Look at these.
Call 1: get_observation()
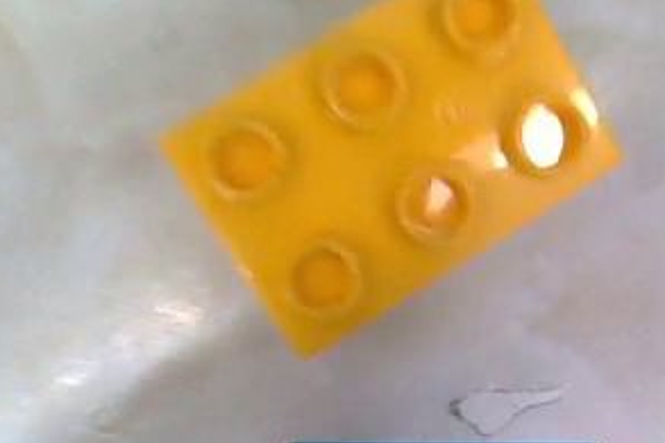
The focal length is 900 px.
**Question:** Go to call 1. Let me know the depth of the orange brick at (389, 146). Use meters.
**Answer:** Roughly 0.107 meters.

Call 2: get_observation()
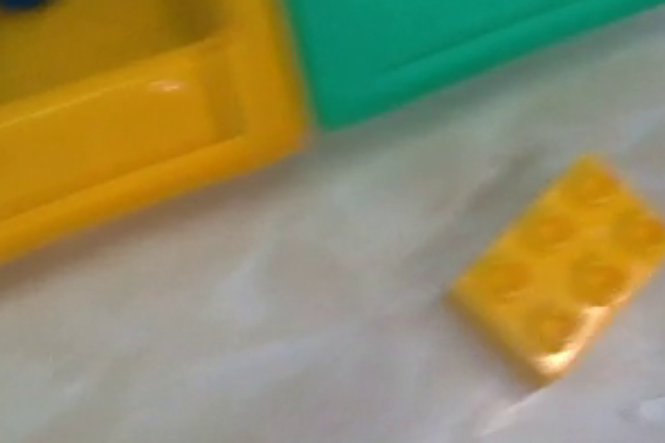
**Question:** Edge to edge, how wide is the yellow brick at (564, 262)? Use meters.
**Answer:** Roughly 0.030 meters.

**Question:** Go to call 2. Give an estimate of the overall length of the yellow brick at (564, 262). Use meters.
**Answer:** Roughly 0.049 meters.

